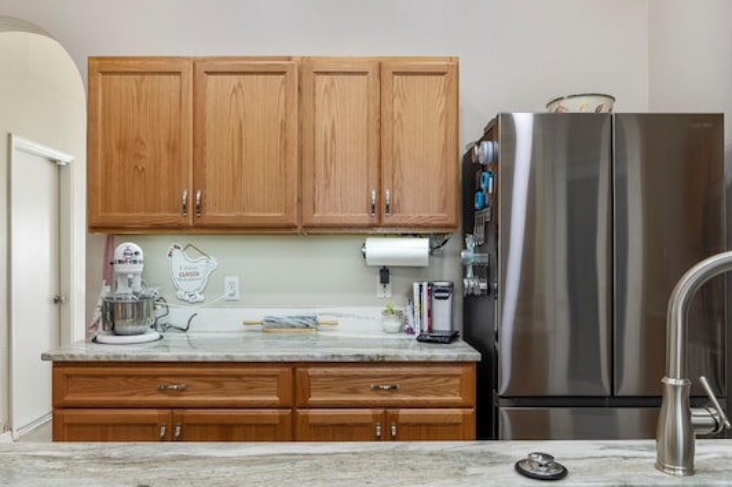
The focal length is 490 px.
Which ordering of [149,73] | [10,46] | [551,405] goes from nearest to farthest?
1. [551,405]
2. [149,73]
3. [10,46]

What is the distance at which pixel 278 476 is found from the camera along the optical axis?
0.79 meters

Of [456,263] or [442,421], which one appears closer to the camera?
[442,421]

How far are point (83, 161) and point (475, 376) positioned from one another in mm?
3720

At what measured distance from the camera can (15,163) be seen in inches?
135

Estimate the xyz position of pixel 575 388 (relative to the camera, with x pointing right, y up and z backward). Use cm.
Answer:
(87, -60, -205)

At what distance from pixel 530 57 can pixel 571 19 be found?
1.05 feet

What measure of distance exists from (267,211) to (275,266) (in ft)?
1.42

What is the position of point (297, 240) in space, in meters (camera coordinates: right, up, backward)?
(-0.39, 0.02, -2.78)

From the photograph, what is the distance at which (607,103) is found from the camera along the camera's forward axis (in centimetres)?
231

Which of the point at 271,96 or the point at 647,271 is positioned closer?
the point at 647,271

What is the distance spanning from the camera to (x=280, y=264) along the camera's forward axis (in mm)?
2776

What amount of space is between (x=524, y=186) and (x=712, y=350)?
3.41 ft

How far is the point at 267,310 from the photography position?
2.76m

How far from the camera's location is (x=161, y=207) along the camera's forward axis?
8.00 ft

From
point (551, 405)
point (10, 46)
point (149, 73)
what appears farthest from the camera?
point (10, 46)

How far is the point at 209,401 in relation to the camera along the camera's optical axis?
2.11 meters

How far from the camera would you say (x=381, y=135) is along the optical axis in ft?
8.08

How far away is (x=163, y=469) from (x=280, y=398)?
135 cm

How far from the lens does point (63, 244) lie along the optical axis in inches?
155

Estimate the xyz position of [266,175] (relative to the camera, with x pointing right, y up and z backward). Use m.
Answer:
(-0.50, 0.34, -2.45)

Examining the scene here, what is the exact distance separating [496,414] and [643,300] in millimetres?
772

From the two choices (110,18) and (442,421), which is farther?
(110,18)
